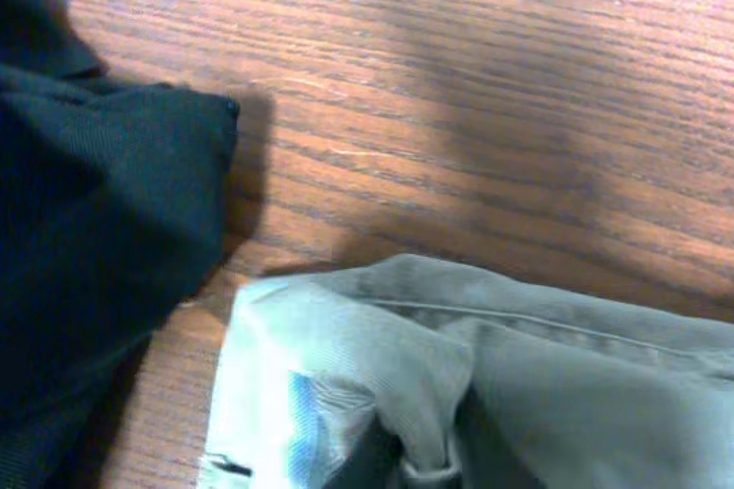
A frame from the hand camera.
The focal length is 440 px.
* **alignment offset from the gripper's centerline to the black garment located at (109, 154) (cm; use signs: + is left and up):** (+7.6, +4.5)
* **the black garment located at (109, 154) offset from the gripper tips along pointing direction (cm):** 3.5
